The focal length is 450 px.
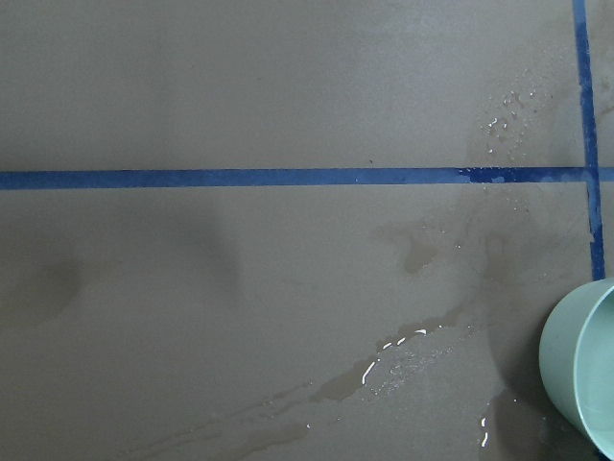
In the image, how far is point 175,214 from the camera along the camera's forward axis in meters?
0.252

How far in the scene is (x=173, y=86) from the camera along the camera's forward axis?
0.833ft

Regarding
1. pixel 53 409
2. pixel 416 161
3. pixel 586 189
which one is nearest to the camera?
pixel 53 409

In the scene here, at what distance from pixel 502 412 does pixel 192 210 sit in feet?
0.755

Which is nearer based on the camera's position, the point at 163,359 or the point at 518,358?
the point at 163,359

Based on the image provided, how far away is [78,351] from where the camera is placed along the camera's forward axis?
9.45 inches

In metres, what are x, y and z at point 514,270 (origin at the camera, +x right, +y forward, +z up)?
(0.134, 0.289, -0.024)

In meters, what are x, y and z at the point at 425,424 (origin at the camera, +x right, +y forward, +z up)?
(0.073, 0.274, -0.118)

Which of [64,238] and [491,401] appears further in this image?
[491,401]

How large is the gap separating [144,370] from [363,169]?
17.1 centimetres

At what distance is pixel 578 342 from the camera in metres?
0.249

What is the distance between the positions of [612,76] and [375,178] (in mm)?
189

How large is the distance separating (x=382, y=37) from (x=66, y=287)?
23.5cm

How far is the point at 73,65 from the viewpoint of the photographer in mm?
245

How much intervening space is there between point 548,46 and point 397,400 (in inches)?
9.98

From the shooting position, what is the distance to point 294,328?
26.2cm

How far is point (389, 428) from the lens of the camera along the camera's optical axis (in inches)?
10.64

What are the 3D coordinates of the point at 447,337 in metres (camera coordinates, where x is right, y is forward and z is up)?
(0.088, 0.279, -0.065)

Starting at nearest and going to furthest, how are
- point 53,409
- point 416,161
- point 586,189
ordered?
point 53,409
point 416,161
point 586,189

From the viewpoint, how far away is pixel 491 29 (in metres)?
0.292

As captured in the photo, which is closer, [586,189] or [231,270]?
[231,270]

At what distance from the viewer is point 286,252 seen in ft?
0.862

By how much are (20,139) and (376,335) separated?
0.748 ft
